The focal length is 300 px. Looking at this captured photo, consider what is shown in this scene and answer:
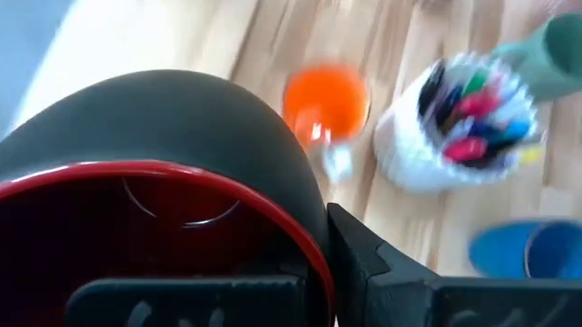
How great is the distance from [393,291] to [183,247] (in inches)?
4.59

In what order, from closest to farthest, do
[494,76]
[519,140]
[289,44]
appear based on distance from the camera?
[519,140], [494,76], [289,44]

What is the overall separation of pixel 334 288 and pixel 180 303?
52 millimetres

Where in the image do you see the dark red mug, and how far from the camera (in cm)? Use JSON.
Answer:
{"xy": [162, 136], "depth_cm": 6.4}

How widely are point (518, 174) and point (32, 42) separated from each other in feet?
2.08

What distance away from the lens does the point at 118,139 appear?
0.06 meters

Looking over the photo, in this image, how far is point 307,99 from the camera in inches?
11.88

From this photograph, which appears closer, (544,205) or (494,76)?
(494,76)

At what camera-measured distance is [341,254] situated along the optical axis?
0.07 m

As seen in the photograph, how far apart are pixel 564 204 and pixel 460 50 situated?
0.25 m

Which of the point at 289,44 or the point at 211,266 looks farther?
the point at 289,44

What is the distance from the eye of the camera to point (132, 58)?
0.35 m

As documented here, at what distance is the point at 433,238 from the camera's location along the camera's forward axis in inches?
14.71

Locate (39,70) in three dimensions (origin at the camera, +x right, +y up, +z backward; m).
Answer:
(-0.293, 0.109, -0.346)

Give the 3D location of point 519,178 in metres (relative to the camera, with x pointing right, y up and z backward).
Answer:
(0.308, -0.020, -0.395)

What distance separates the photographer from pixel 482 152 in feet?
0.83

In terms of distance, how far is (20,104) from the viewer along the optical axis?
337 millimetres

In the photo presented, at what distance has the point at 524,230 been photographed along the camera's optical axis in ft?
0.97
